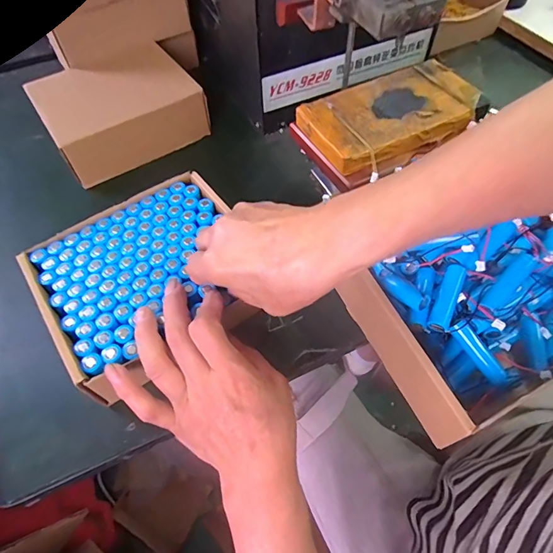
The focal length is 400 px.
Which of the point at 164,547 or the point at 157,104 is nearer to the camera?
the point at 157,104

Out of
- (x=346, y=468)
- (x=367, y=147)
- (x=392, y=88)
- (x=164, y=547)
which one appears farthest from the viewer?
(x=164, y=547)

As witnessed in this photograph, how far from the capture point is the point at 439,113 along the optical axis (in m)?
0.33

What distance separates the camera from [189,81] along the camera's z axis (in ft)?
1.48

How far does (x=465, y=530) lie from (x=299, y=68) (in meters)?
0.45

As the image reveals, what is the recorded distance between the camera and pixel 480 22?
0.57 metres

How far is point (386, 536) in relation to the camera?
0.37 meters

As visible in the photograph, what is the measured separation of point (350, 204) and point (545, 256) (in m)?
0.18

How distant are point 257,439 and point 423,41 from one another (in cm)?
48.2

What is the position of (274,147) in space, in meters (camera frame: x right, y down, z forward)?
(-0.003, -0.150, 0.463)

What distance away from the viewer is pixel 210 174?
0.43 metres

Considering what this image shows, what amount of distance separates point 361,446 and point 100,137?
0.44 meters

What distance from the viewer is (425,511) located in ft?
1.18

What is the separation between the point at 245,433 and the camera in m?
0.26

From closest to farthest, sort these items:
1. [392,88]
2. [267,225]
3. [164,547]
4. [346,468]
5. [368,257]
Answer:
[368,257]
[267,225]
[392,88]
[346,468]
[164,547]

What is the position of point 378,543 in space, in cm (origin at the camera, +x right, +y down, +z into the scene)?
(9.5, 25.0, 37.4)

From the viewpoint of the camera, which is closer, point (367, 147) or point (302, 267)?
point (302, 267)

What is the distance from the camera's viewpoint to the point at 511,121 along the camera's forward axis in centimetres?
19.1

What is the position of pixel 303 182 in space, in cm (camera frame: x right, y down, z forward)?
(2.9, -10.1, 42.9)

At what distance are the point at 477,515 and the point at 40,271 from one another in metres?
0.38

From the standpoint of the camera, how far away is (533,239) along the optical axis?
11.72 inches

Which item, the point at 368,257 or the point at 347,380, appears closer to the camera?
the point at 368,257
